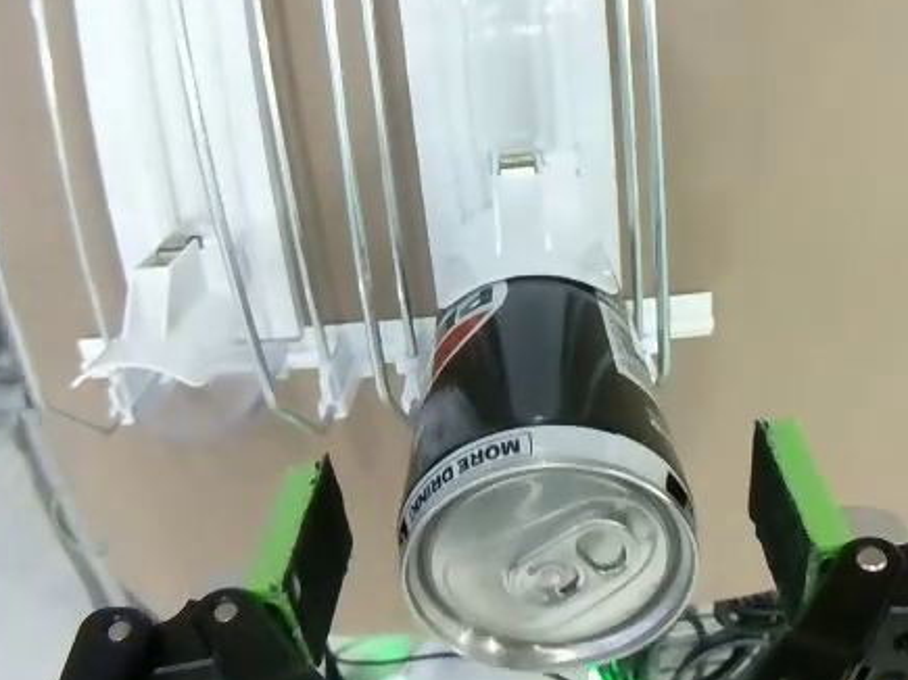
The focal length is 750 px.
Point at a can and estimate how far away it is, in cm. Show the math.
Position in the image: (547, 553)
Edge pixels: (410, 473), (681, 473)
Size in pixels = 681 − 410 = 271 px
Physical size ≈ 4.9 cm
Distance = focal length × physical size ÷ size in pixels = 750 × 4.9 ÷ 271 = 13.6 cm
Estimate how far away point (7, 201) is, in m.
0.25
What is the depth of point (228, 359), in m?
0.26
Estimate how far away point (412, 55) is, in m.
0.23
